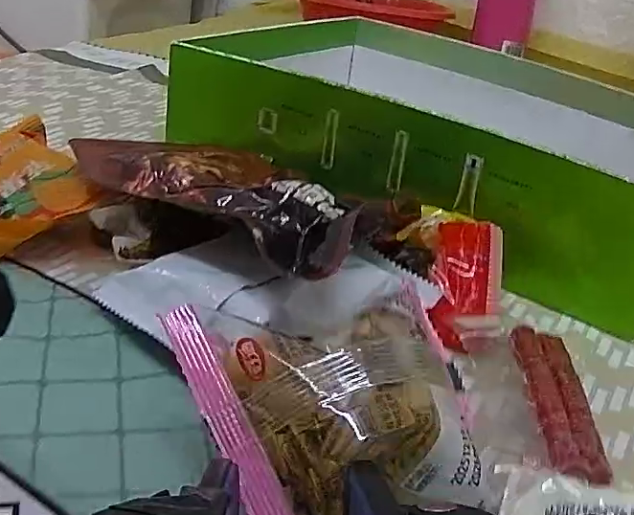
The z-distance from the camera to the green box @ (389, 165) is 32.6 cm.
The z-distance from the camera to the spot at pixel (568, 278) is 29.5 cm.
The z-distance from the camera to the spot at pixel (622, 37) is 73.6 cm.
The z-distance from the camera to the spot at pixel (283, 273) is 23.4 cm.
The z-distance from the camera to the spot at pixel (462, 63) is 49.8 cm.
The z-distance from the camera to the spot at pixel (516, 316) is 29.6 cm.
